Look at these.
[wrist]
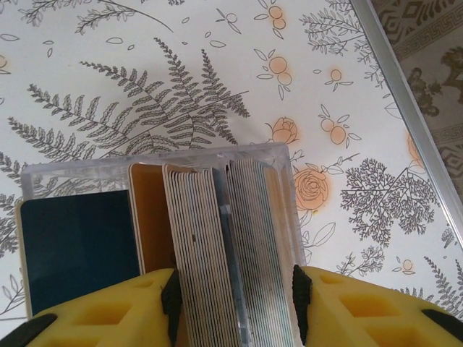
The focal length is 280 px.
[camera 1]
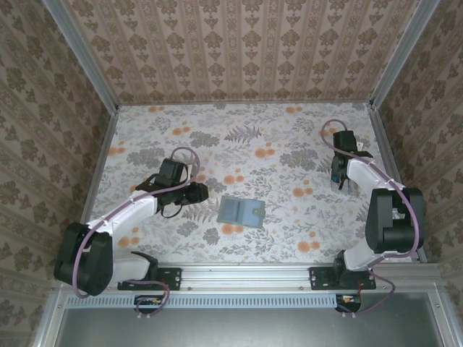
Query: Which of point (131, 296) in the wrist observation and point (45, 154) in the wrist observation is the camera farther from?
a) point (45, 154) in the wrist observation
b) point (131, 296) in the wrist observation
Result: a) point (45, 154) in the wrist observation
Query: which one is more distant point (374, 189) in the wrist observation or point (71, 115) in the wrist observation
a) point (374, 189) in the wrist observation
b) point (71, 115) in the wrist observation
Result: a) point (374, 189) in the wrist observation
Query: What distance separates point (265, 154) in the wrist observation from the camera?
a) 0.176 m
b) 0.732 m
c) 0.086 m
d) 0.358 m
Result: a) 0.176 m
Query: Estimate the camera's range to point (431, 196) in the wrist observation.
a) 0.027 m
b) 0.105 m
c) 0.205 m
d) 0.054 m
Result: c) 0.205 m
